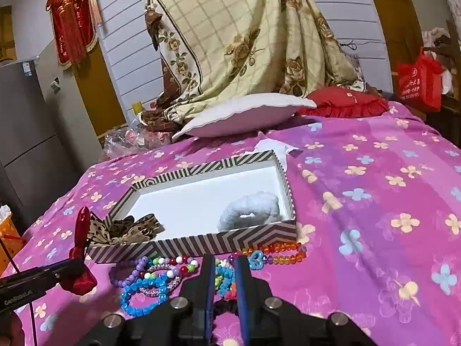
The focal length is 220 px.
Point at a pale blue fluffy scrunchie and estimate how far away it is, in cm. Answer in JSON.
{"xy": [259, 208], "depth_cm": 24.2}
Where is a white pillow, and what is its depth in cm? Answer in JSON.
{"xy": [257, 111], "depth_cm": 56.6}
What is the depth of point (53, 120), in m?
1.412
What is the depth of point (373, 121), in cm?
43.9
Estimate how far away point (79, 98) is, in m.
1.285
